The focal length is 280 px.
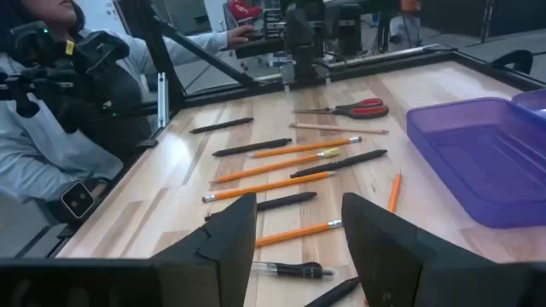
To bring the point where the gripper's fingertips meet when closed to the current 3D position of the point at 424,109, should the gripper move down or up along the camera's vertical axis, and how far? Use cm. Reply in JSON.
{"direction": "up", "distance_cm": 8.6}

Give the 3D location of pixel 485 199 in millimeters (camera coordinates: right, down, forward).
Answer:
(191, 40, 248)

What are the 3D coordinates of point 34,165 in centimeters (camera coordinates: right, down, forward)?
(-54.0, 2.3, 61.8)

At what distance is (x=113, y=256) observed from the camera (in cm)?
32.6

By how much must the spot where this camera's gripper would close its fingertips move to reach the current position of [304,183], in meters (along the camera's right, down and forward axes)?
(0.030, 0.020, 0.268)

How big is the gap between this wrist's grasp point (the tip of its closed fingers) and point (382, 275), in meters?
0.041

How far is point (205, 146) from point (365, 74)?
450 millimetres

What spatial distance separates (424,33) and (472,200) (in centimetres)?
466.1

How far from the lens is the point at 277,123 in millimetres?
562

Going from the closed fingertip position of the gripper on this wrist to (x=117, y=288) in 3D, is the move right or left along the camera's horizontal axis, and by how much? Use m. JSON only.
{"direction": "left", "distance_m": 0.031}

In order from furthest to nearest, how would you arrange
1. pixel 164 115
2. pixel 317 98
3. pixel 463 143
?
1. pixel 164 115
2. pixel 317 98
3. pixel 463 143

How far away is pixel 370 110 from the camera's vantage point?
0.509 meters

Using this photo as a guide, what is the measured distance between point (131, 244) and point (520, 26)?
4.588 metres

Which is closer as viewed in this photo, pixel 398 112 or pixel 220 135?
pixel 398 112

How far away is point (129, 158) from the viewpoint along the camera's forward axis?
576mm

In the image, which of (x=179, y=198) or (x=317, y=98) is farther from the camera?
(x=317, y=98)

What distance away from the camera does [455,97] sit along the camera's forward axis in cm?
51.1

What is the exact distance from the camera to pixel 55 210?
1.215 feet

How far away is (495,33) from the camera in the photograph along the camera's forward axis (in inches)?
133.58

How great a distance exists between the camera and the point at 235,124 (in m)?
0.596

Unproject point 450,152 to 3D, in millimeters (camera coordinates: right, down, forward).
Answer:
(239, -4, 373)

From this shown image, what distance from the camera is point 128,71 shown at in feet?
2.705

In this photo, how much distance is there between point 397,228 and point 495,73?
0.650 m

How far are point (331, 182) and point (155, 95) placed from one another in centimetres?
67.4

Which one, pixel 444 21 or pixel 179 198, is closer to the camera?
pixel 179 198

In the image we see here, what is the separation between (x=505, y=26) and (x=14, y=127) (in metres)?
4.581

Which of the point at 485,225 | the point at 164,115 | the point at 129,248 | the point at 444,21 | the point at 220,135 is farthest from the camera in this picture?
the point at 444,21
